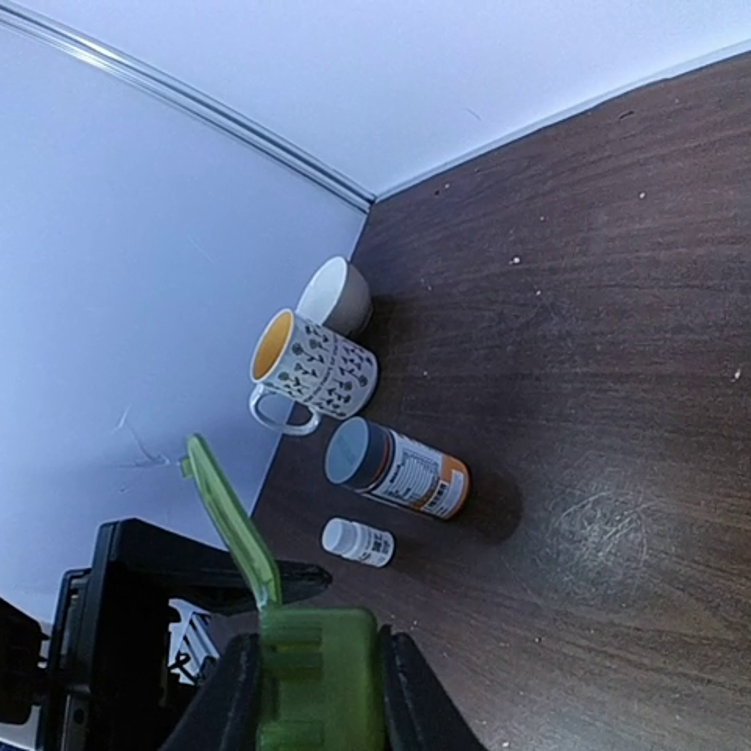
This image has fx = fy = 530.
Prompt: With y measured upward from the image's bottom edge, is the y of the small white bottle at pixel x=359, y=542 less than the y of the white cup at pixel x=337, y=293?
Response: yes

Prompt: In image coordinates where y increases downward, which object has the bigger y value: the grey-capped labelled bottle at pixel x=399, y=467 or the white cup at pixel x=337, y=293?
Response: the grey-capped labelled bottle

